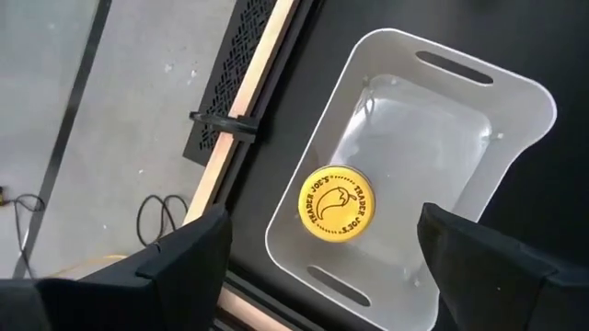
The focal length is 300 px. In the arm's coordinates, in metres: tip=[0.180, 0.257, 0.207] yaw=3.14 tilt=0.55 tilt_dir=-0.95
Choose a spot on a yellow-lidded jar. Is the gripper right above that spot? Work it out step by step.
Yellow-lidded jar: at (336, 202)
Spot straight below the gripper: (356, 212)
Offset right in the picture ≈ -0.012 m
Offset up in the picture ≈ 0.006 m
Picture right, in the arm's axes = (cos(yaw), sin(yaw)) = (cos(3.14), sin(3.14)) = (-1.000, 0.002)
Picture up, in the arm's axes = (-sin(yaw), cos(yaw)) = (-0.002, -1.000)
Move = offset right × picture right + offset up × picture up = -0.012 × (-1.000, 0.002) + 0.006 × (-0.002, -1.000) = (0.012, -0.006) m
Goal = tip + move = (0.180, 0.257) + (0.012, -0.006) = (0.192, 0.251) m
Length of the move = √(0.012² + (-0.006)²) = 0.013 m
Lined up (within 0.02 m)? 0.013 < 0.02, so yes
